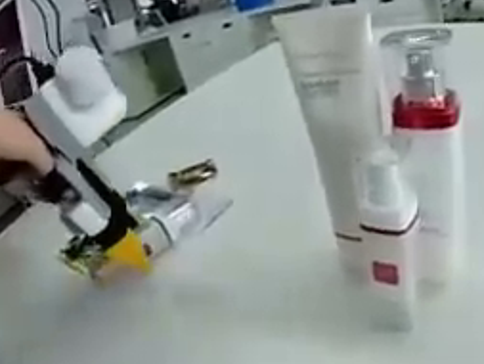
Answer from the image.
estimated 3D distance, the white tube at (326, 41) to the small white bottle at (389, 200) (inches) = 4
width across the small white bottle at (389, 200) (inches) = 1
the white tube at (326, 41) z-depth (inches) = 8
